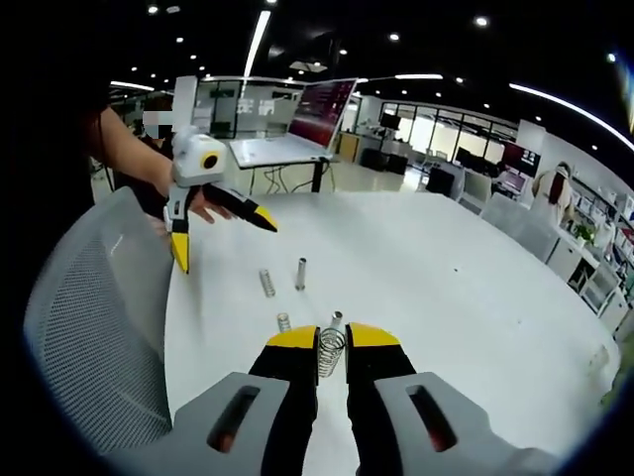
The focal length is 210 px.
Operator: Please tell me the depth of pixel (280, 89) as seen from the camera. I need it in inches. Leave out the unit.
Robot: 183.1
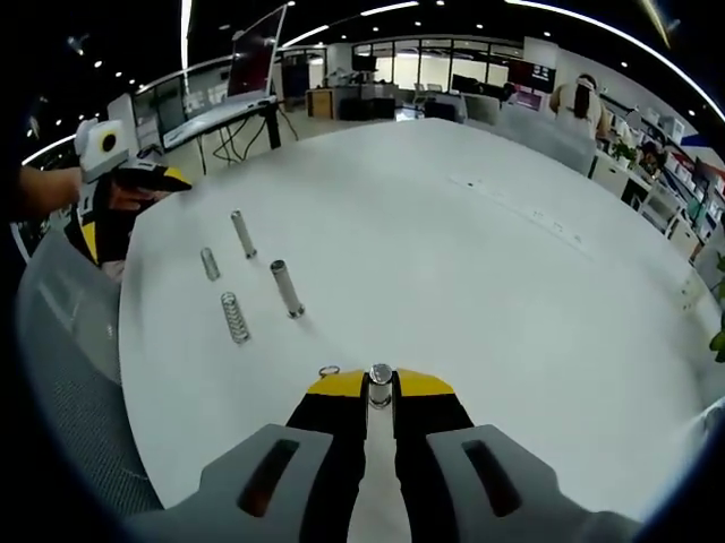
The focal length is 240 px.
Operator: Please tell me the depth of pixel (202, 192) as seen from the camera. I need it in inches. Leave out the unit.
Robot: 15.9
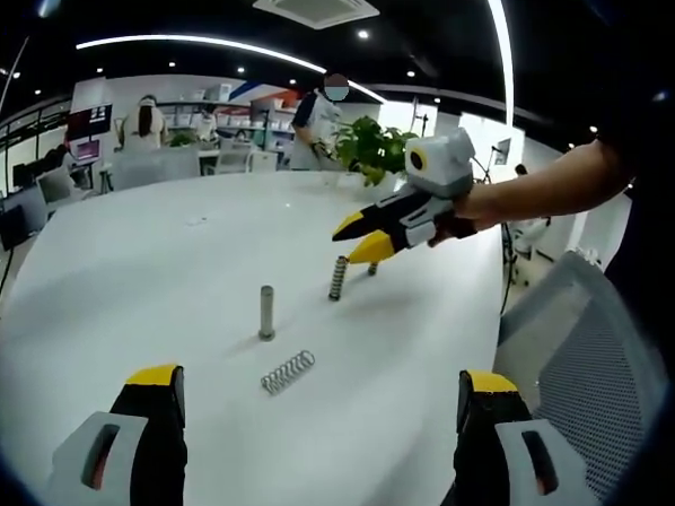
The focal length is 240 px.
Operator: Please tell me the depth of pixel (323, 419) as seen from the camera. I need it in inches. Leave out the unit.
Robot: 5.9
